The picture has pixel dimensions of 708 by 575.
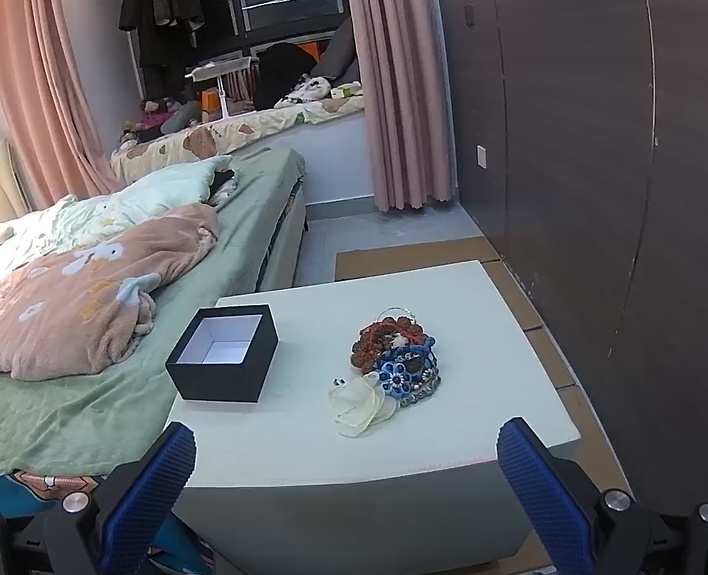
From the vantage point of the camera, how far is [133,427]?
40.3 centimetres

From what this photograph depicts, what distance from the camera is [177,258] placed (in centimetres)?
77.9

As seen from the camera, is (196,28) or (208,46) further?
(208,46)

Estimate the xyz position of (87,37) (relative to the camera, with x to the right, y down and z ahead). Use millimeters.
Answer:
(-1686, -1658, 1611)

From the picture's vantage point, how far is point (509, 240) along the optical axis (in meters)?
1.375

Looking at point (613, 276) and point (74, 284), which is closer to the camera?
point (74, 284)

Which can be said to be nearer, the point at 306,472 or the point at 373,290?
the point at 306,472

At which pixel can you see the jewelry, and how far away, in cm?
(395,365), 40.3 cm

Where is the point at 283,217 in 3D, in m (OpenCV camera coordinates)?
(-0.262, -0.264, 1.399)

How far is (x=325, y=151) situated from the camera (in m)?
1.953

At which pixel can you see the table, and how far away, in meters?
(408, 452), 0.334 meters

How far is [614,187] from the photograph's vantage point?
2.158ft

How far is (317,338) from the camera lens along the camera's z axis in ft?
1.671

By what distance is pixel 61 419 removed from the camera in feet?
1.364

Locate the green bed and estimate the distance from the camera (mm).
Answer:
(84, 409), 437 mm

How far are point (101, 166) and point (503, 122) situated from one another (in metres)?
2.126

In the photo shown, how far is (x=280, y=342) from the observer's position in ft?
1.687

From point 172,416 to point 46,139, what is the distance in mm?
2367

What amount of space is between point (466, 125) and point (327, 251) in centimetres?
89.9

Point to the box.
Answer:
(223, 353)

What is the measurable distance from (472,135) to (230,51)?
6.589 ft
